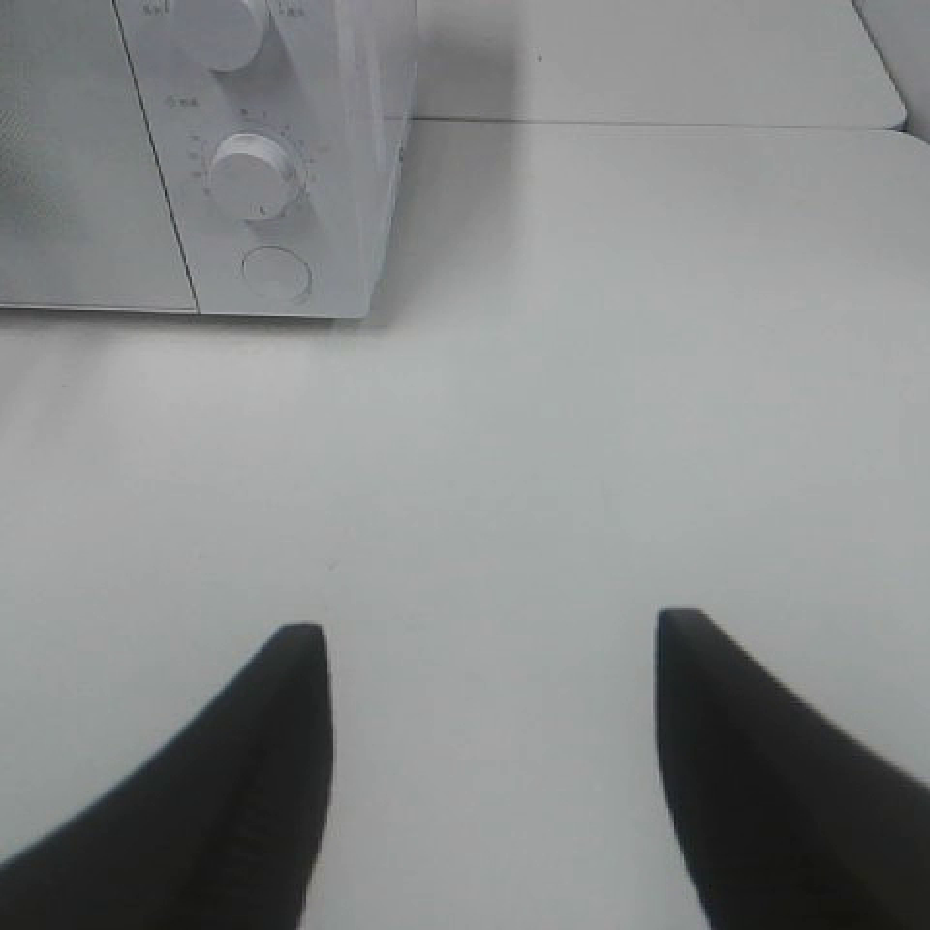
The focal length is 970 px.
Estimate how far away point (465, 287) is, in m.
0.56
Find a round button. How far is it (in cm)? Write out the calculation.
Position in the image: (276, 272)
Edge pixels: (243, 274), (310, 274)
Span in the image = 310 - 243 = 67 px
Real span ≈ 3.5 cm
Depth = focal length · real span / span in the image = 970 · 3.5 / 67 = 50.7 cm
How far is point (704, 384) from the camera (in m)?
0.50
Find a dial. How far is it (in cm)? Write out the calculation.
Position in the image: (219, 33)
Edge pixels: (177, 35), (264, 35)
Span in the image = 264 - 177 = 87 px
Real span ≈ 3.5 cm
Depth = focal length · real span / span in the image = 970 · 3.5 / 87 = 39.0 cm
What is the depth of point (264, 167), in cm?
43.6
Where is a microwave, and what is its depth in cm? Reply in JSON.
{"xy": [159, 155], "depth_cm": 45.1}
